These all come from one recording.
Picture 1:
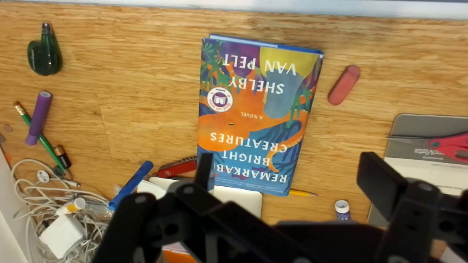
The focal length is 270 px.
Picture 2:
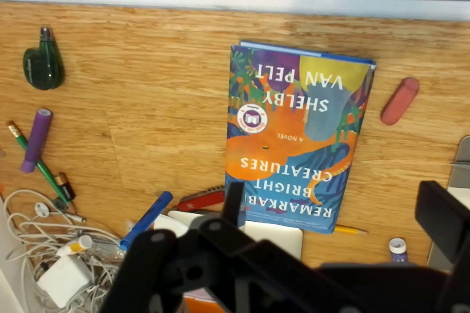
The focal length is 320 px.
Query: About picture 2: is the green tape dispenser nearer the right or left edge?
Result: left
